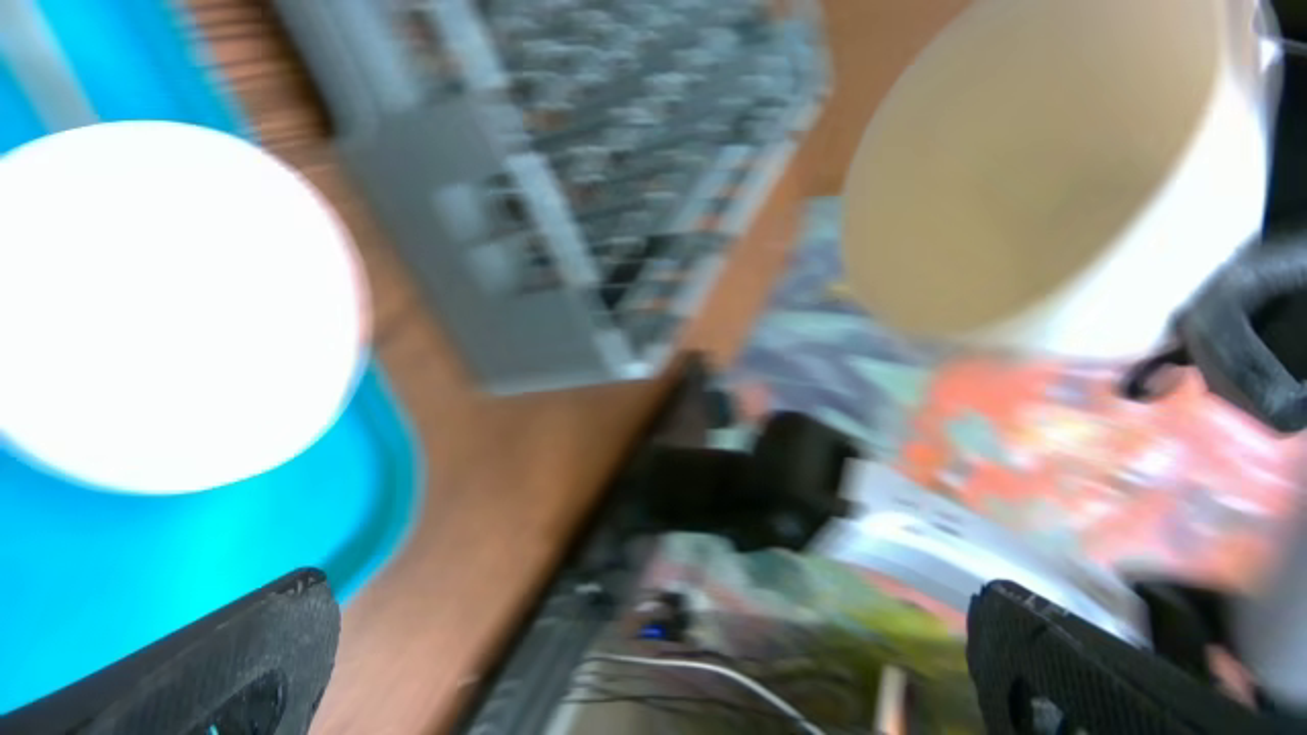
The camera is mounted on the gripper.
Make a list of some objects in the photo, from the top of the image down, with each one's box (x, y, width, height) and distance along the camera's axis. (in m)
blue tray: [0, 0, 423, 713]; 0.229 m
gray dish rack: [276, 0, 553, 394]; 0.437 m

